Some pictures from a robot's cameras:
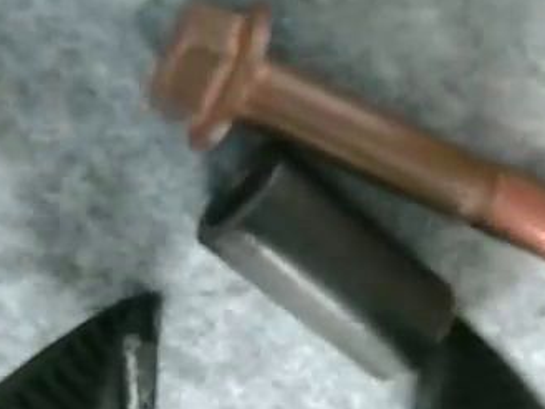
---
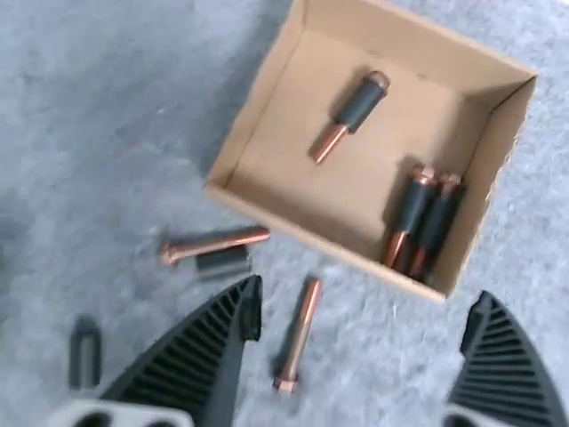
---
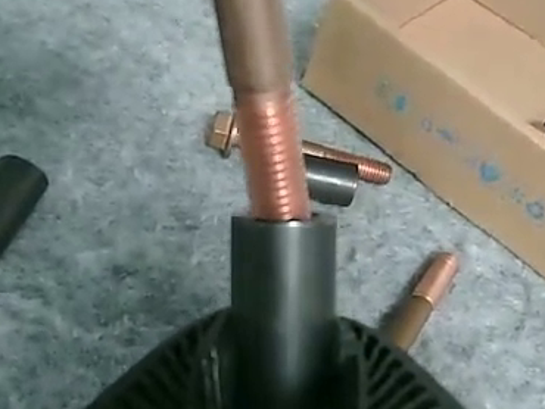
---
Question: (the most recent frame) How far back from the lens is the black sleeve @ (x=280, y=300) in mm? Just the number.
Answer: 106

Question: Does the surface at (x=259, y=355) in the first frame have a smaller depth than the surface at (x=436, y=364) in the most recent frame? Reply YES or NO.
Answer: YES

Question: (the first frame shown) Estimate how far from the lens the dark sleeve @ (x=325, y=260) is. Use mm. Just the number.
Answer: 96

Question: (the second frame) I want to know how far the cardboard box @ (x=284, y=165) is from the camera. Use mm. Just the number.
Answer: 281

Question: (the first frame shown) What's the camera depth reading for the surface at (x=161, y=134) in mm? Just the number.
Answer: 96

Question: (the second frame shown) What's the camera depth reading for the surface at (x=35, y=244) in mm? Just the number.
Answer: 277

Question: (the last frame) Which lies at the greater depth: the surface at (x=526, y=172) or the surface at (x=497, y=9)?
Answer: surface at (x=497, y=9)

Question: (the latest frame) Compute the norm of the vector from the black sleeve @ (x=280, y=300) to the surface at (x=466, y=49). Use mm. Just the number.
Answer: 274

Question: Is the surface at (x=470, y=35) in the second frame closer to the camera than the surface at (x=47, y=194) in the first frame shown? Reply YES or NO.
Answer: NO

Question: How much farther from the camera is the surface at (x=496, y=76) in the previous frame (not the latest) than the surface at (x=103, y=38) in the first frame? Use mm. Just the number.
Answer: 164

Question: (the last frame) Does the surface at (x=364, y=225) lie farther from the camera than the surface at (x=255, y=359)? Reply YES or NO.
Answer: YES

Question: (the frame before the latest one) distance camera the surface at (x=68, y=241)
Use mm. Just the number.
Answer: 277

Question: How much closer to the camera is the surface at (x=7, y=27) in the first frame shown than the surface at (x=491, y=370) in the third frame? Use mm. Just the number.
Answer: 136

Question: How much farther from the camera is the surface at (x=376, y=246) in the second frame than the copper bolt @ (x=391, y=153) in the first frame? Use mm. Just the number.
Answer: 182

